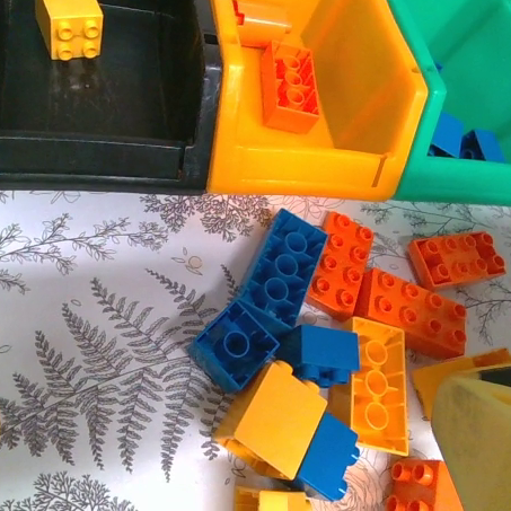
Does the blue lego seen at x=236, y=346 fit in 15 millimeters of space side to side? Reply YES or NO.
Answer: NO
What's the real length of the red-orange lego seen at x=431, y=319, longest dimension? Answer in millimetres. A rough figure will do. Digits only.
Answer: 66
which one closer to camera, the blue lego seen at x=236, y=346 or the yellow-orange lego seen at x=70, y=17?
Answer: blue lego
